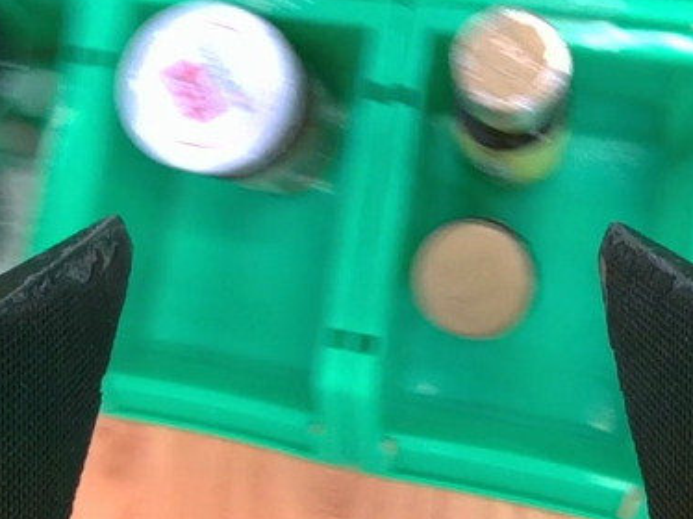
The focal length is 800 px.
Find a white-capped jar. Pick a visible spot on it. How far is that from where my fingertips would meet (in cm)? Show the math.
Where the fingertips would meet: at (362, 242), depth ~ 14.9 cm
White-capped jar: at (226, 108), depth ~ 28.1 cm
Forward = object depth - fingertip depth = 28.1 - 14.9 = 13.2 cm
Right of the fingertips ~ -4.9 cm
Down from the fingertips ~ -3.0 cm
Straight-line distance = sqrt(forward**2 + right**2 + down**2) = sqrt(13.2**2 + (-4.9)**2 + (-3.0)**2) = 14.4 cm
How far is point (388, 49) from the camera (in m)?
0.294
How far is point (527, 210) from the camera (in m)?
0.353
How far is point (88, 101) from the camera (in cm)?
31.3
